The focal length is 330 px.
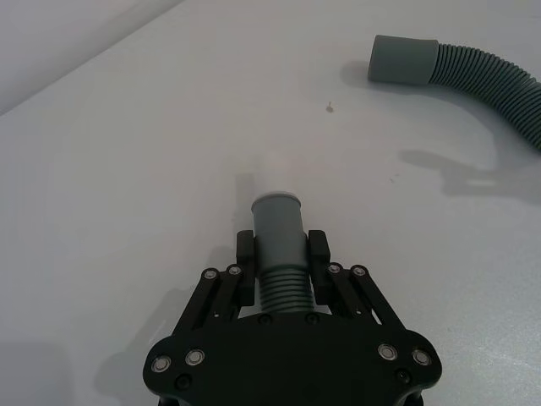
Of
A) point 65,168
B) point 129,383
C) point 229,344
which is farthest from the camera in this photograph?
point 65,168

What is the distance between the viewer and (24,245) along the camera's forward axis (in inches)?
6.01

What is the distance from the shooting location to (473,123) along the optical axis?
0.22 meters

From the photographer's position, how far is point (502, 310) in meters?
0.16

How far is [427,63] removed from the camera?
0.683ft

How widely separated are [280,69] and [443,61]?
0.10 metres

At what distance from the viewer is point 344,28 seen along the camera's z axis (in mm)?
263

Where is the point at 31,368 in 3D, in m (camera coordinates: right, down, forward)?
(-0.094, 0.065, 0.130)

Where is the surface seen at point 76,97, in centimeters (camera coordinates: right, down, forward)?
(-11.5, -6.4, 19.6)

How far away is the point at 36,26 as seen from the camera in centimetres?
20.9

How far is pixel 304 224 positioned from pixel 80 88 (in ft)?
0.52

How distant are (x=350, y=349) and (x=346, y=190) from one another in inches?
4.07

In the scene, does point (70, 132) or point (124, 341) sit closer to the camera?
point (124, 341)

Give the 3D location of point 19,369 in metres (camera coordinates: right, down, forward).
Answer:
(-0.098, 0.065, 0.130)

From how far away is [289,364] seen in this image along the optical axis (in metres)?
0.09

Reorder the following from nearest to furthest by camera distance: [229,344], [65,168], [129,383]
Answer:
[229,344]
[129,383]
[65,168]

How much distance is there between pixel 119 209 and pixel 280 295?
0.296 ft

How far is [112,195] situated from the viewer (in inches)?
6.61

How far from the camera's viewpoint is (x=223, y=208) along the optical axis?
17.1cm

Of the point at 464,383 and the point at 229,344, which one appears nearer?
the point at 229,344

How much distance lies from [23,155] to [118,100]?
0.06 m

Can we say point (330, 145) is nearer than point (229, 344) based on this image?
No

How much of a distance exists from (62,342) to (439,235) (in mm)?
185
